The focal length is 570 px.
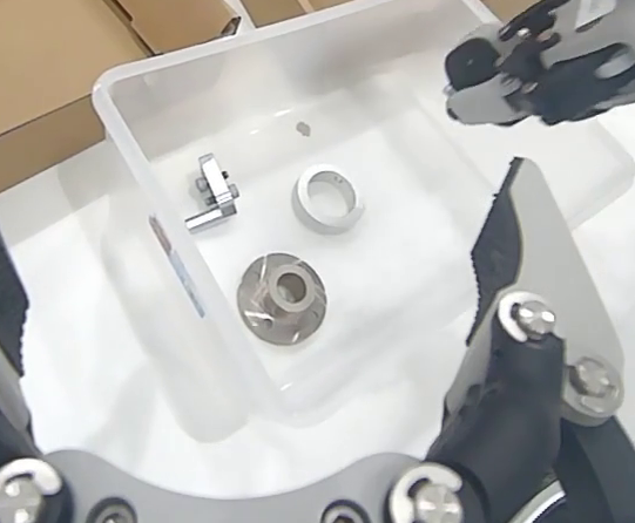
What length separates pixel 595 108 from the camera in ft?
0.849

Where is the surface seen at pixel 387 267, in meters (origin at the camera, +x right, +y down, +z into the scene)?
(0.048, 0.003, 0.416)

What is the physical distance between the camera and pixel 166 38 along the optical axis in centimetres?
37.7

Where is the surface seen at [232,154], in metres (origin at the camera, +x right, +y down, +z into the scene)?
(-0.059, -0.076, 0.402)

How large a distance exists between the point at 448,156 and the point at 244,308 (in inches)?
8.93

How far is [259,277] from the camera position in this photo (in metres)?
0.363

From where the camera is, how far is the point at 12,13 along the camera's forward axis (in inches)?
14.78

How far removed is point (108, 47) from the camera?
1.291ft

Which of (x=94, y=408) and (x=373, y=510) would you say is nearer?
(x=373, y=510)

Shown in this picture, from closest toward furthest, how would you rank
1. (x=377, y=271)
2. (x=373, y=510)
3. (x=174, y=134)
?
(x=373, y=510) → (x=174, y=134) → (x=377, y=271)

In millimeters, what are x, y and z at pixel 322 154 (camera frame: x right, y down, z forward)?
(5, -81, 433)

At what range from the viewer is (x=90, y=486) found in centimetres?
6.9

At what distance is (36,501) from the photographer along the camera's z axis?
6.4cm

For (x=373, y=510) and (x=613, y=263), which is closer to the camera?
(x=373, y=510)

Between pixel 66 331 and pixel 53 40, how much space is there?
0.223 meters

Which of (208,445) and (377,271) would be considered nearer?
(208,445)

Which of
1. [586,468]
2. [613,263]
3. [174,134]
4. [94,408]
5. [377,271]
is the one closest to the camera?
[586,468]

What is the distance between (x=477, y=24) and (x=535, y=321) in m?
0.378

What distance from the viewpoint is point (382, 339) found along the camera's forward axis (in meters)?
0.395

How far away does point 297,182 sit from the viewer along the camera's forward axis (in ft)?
1.360

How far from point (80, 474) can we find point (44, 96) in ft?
1.179

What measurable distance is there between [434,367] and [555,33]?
0.223 meters

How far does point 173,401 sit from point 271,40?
22.3cm
